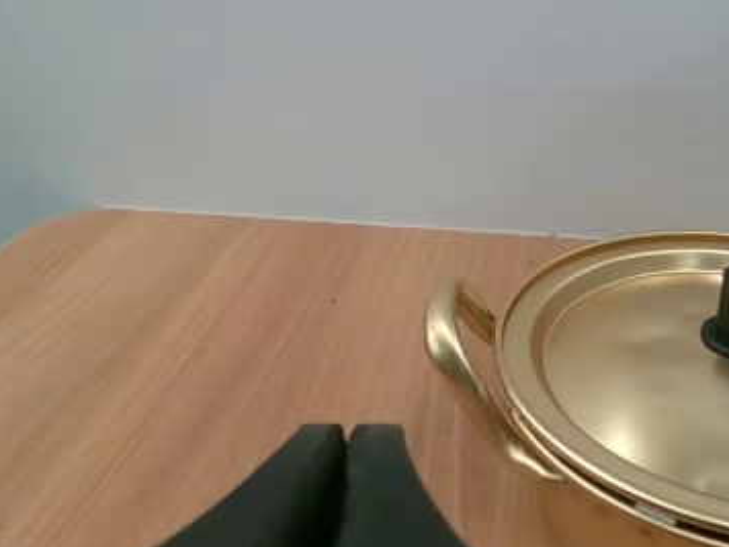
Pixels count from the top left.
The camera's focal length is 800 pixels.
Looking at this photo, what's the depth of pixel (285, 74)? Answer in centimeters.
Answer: 48.6 cm
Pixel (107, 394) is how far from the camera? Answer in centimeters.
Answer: 39.1 cm
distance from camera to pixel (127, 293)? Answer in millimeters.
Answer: 470 mm
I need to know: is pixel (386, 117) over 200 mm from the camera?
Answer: Yes
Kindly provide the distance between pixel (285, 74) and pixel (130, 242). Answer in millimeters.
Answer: 148 mm
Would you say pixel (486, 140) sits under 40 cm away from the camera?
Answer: No
